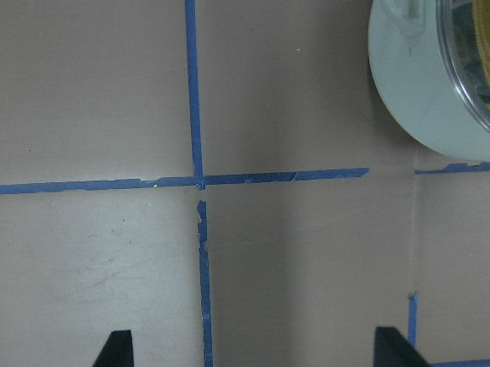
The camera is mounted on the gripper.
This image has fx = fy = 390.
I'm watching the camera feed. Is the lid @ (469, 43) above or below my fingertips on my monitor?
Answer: above
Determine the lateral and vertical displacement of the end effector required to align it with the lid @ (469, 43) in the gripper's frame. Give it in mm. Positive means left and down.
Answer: [-170, -155]
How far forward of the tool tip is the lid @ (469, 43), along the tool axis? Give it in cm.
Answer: 14.2
